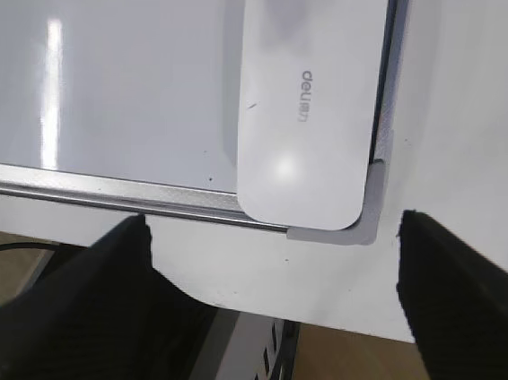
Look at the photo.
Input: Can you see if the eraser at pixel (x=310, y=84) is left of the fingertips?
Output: No
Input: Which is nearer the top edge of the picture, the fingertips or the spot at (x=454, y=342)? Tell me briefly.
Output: The fingertips are closer to the top edge than the spot at (x=454, y=342).
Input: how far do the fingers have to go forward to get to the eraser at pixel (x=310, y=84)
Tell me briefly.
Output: About 3.4 in along the axis.
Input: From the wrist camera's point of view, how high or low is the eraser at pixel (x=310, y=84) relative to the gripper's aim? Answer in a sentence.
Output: The eraser at pixel (x=310, y=84) is 0.8 in up.
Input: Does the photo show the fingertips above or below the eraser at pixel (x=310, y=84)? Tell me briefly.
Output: In the photo, the fingertips are below the eraser at pixel (x=310, y=84).
